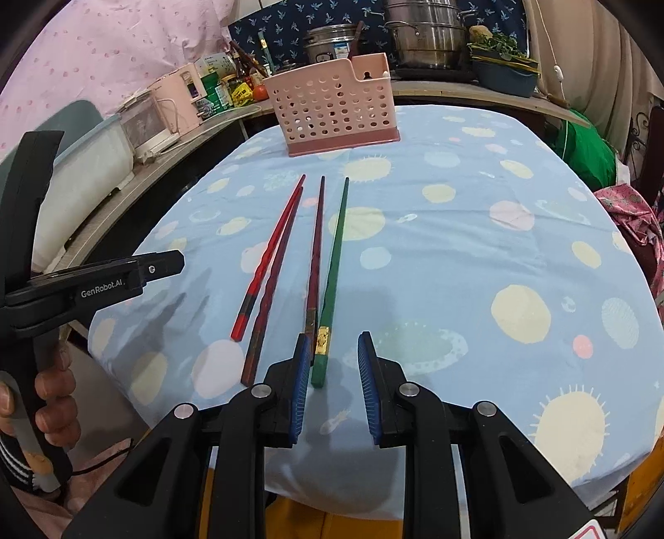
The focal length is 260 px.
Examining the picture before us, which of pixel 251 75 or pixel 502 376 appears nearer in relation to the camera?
pixel 502 376

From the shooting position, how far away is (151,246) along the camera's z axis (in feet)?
1.05

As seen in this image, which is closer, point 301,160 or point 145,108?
point 301,160

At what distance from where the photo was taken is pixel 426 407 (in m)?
0.07

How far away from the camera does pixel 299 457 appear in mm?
116

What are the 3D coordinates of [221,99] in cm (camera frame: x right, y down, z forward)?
(-43.2, -68.9, 73.9)

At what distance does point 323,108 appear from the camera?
1.048 ft

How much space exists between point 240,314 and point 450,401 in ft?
0.52

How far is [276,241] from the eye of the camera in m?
0.24

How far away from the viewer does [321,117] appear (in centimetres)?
33.4

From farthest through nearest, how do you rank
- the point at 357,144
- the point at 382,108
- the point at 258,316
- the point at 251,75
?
the point at 251,75
the point at 357,144
the point at 382,108
the point at 258,316

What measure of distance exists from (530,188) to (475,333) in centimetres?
20.6

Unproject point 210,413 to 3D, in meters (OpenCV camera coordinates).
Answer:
(-0.041, 0.045, 0.070)

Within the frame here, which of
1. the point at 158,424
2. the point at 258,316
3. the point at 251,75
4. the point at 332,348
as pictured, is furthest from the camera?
the point at 251,75

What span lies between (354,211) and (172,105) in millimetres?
799

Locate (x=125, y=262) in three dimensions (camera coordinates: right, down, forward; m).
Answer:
(-0.111, -0.008, 0.104)

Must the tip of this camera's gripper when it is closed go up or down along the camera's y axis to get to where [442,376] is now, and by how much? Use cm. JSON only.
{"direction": "down", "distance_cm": 1.9}

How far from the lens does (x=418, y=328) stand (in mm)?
154

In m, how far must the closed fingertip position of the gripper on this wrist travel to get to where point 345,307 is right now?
0.05

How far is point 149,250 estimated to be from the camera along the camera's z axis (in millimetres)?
313

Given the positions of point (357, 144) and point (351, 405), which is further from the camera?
point (357, 144)

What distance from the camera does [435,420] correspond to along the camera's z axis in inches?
2.42

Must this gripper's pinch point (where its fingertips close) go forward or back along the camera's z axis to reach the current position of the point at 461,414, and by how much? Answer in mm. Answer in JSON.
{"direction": "back", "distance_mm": 60}

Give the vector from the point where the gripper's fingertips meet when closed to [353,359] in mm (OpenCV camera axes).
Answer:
(11, 13, 22)

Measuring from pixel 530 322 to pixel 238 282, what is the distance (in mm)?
235

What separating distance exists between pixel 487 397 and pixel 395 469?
64 millimetres

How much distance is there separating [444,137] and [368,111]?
127 mm
